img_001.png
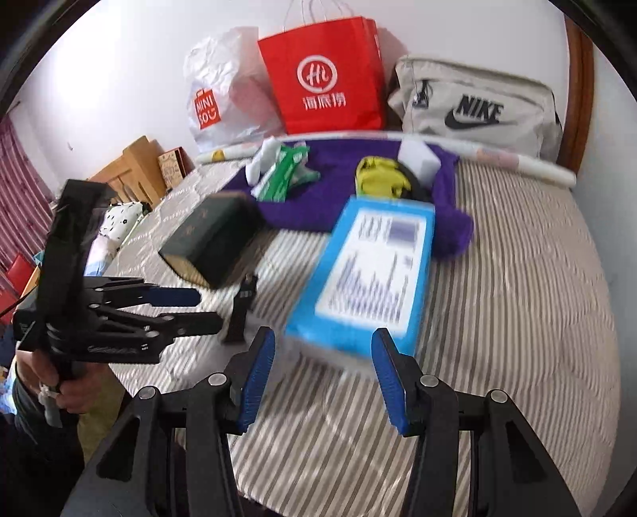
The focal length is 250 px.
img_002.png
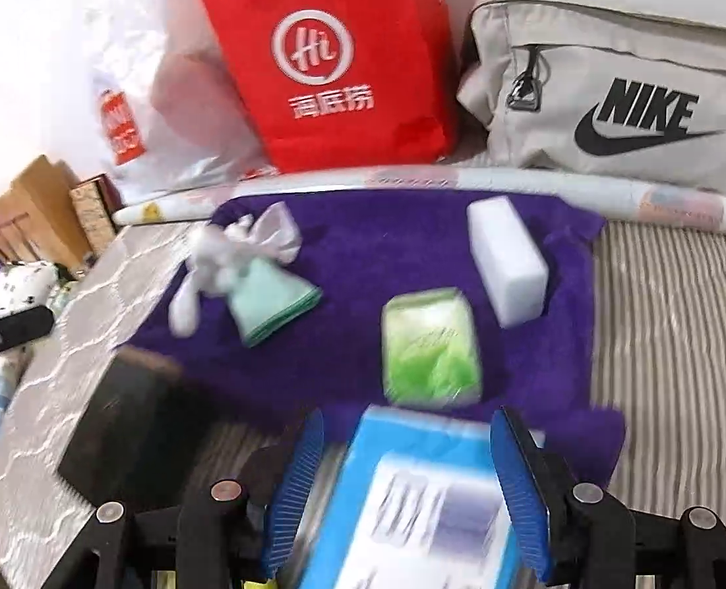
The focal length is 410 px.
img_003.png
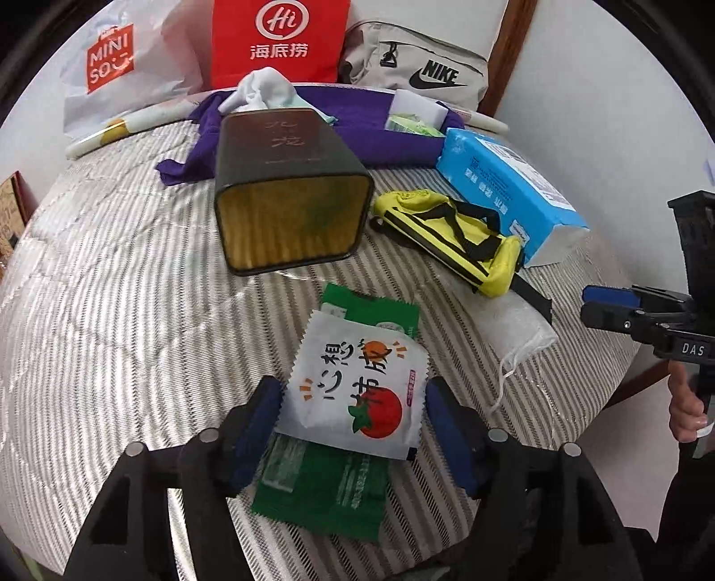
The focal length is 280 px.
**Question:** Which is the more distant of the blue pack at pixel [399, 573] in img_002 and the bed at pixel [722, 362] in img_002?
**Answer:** bed

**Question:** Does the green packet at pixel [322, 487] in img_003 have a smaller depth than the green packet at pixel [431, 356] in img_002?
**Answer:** Yes

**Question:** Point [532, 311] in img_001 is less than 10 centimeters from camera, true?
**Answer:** No

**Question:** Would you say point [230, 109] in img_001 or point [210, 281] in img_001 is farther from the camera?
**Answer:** point [230, 109] in img_001

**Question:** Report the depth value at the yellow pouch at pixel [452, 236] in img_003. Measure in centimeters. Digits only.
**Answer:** 16.8

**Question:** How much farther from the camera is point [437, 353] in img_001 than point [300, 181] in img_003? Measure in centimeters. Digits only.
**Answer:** 7.3

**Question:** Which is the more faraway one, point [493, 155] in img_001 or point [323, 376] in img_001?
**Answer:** point [493, 155] in img_001

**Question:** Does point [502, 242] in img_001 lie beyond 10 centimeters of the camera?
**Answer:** Yes

